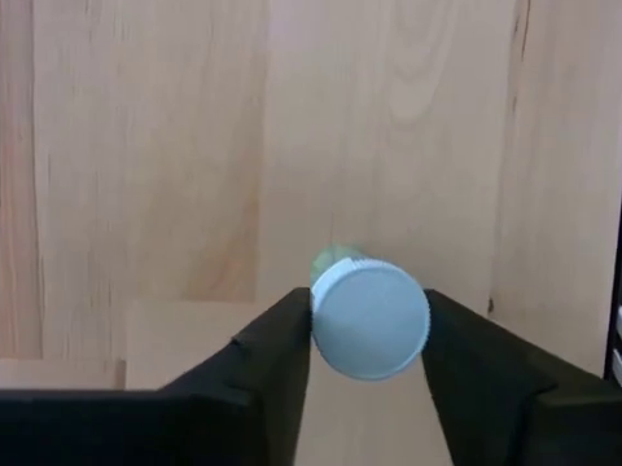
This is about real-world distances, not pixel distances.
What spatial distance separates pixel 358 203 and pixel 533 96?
3.20 inches

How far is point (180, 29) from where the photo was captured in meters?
0.150

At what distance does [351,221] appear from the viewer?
16.0 cm

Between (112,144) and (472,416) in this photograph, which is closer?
(472,416)

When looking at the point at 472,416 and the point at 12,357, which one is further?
the point at 12,357

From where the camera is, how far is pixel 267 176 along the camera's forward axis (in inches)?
6.17

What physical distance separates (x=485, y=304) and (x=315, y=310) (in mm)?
105

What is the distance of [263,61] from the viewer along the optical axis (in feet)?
0.500

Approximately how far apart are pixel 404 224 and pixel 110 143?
0.111 metres

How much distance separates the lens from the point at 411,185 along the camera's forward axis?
16.0 centimetres

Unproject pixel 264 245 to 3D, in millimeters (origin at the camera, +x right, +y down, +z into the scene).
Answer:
(-17, 5, 159)

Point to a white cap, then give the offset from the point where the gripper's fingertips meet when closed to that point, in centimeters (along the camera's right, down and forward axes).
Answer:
(369, 320), offset (-0.3, -0.1, -1.9)

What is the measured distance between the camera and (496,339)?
7.4 centimetres

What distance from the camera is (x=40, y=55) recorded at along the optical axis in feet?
0.484

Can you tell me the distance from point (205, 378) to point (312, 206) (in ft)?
0.338

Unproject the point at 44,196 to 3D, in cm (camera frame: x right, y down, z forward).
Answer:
(-9.4, -1.3, 15.2)

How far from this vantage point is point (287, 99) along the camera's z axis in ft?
0.506
